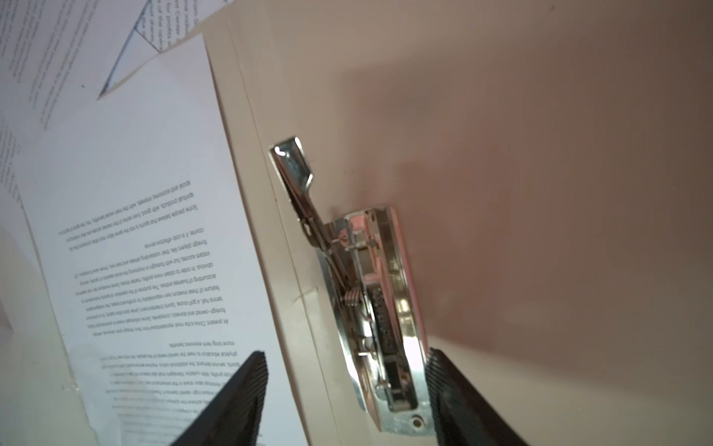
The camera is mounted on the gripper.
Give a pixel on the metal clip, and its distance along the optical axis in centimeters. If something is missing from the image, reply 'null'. (370, 294), 10 centimetres
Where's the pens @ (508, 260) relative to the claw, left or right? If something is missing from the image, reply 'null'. null
